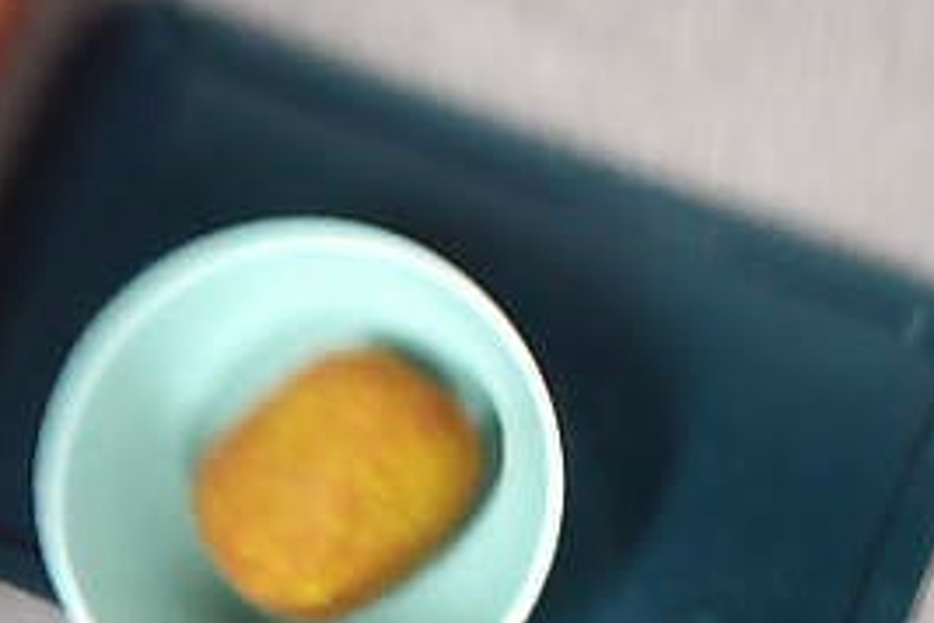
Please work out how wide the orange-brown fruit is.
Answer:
70 mm
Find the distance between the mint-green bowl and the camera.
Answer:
375 mm
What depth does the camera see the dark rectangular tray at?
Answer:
405 mm
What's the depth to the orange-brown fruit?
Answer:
370 mm
